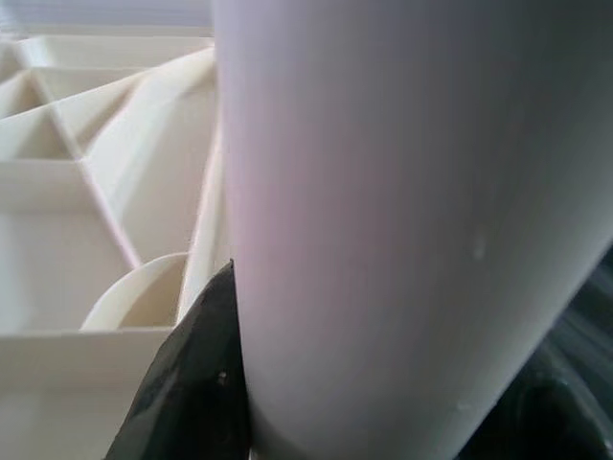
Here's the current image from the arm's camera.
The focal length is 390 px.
**Question:** Please estimate how far the spot at [496, 174] lies from the spot at [290, 78]. Report lengths in inches.
**Answer:** 1 inch

**Question:** Say whether the spot at [282, 140] is located less than 1.1 inches from the camera that shot this.
**Answer:** no

**Question:** depth from camera for the spot at [271, 142]
Report lengths in inches.
**Answer:** 2 inches

